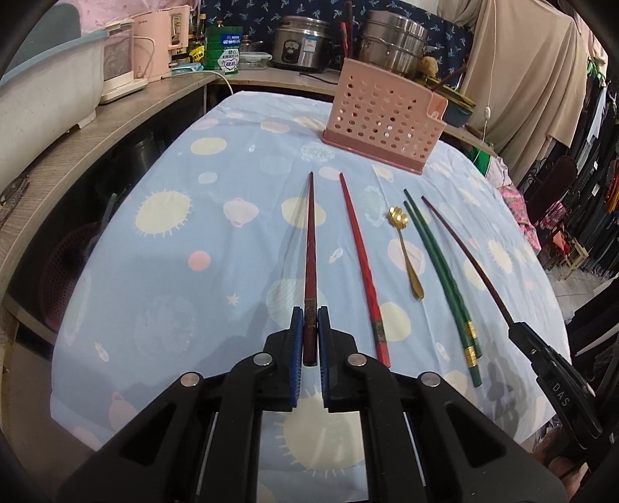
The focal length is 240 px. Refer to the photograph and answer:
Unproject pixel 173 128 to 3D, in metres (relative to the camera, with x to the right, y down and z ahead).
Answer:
(-0.420, -0.378, 0.574)

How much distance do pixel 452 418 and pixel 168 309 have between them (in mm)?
178

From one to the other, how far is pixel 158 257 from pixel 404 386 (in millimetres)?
197

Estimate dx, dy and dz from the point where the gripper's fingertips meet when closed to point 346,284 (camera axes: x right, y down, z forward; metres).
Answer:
(0.030, -0.006, 0.065)

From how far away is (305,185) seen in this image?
0.27 meters

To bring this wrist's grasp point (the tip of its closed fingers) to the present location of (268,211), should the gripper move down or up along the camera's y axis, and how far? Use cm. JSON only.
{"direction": "up", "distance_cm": 7.4}

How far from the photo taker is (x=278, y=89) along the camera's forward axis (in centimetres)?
60.3

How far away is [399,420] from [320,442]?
104mm

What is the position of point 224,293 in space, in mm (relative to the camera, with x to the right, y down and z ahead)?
(-64, 32, 169)

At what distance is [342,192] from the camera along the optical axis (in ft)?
0.91

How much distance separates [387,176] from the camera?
0.33 m

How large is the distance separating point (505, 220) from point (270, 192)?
0.45 m

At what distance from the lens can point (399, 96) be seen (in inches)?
10.82

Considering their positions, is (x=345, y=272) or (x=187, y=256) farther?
(x=345, y=272)

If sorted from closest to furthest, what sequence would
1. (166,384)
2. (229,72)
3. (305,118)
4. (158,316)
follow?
(166,384)
(158,316)
(305,118)
(229,72)

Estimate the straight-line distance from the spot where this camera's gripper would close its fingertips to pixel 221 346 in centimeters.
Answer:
6.8

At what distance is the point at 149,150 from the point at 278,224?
0.52 meters

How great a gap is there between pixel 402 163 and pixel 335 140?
118mm

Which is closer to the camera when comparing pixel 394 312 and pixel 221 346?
pixel 221 346

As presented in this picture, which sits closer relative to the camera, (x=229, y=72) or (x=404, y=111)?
(x=404, y=111)

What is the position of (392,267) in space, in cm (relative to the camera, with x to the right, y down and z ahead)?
(7.9, 1.6, 21.9)

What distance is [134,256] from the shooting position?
0.549 feet

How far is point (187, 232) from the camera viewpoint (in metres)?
0.20

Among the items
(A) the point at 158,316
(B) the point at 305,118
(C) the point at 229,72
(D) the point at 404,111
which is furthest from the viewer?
(C) the point at 229,72

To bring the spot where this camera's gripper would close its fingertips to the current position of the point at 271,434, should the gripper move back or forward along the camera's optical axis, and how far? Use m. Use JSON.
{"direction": "back", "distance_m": 0.018}

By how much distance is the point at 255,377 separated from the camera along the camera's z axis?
0.07 m

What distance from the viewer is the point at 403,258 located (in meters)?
0.23
